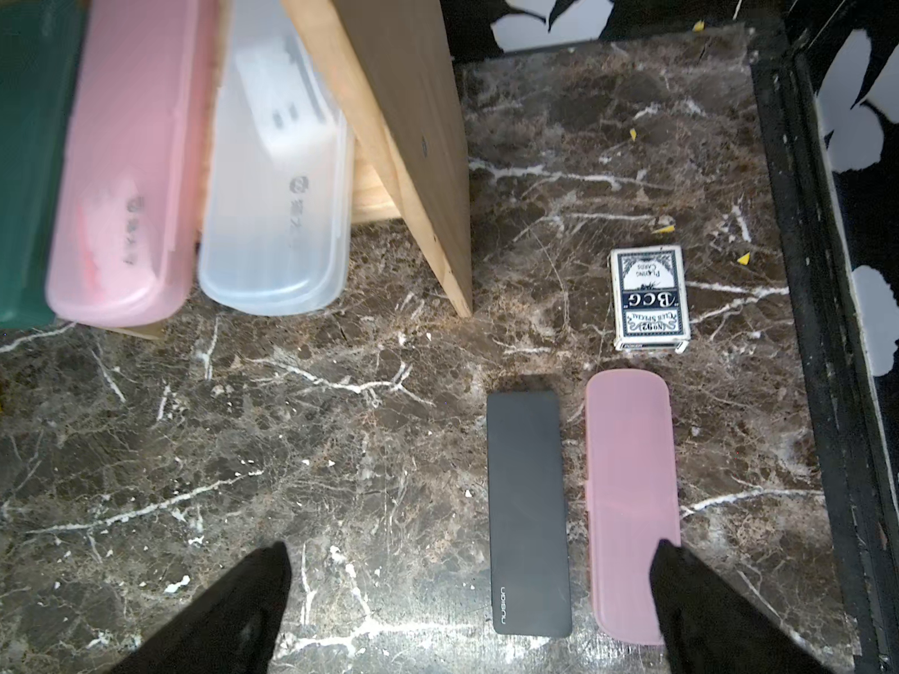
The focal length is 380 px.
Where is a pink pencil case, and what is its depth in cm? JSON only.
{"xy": [633, 504], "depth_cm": 34.1}
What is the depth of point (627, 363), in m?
0.379
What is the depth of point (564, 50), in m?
0.456
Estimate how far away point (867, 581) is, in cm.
33.3
